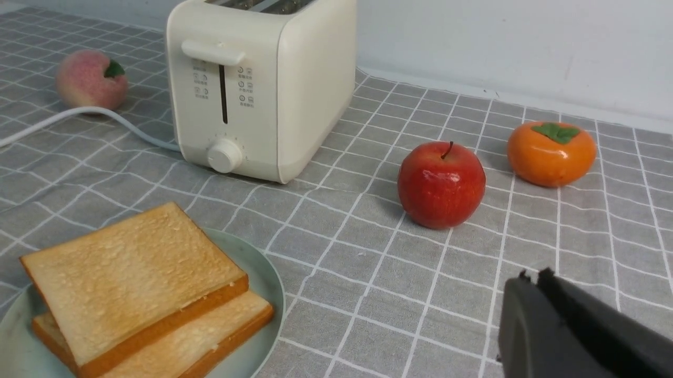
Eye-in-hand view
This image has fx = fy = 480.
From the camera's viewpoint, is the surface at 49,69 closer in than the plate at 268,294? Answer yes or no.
No
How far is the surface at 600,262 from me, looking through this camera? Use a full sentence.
The distance between the camera and the surface at 600,262 comes out to 0.430 meters.
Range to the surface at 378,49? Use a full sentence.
Seen from the camera, the surface at 378,49 lies at a depth of 0.772 meters.
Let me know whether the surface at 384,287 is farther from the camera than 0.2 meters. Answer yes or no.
Yes
